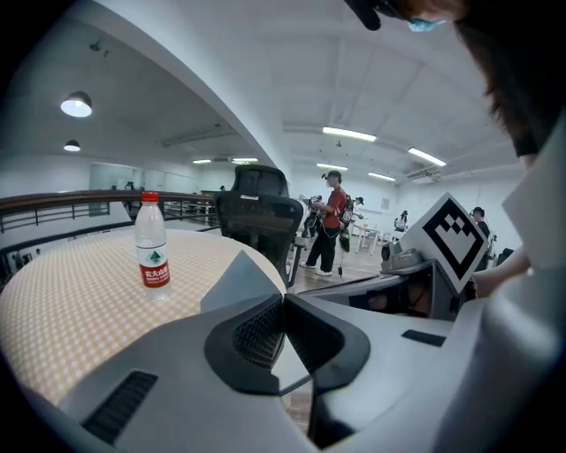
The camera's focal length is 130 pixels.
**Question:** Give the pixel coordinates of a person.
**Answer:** [334, 221]

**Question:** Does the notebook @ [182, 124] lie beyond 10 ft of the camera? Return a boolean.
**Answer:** I can't tell, because I don't see any notebook.

